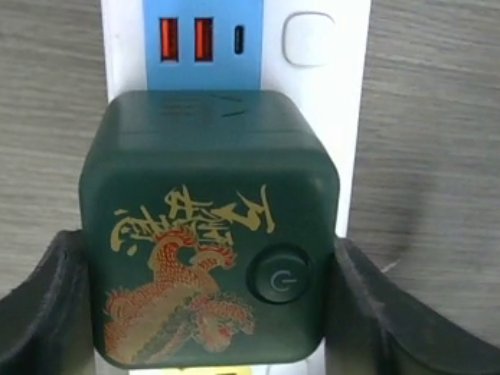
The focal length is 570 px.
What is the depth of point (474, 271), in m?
0.25
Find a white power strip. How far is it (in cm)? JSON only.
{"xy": [238, 16], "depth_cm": 16.0}
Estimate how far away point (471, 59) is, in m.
0.21
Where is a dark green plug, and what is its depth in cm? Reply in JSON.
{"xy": [205, 232], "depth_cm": 12.0}
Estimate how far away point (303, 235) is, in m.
0.12
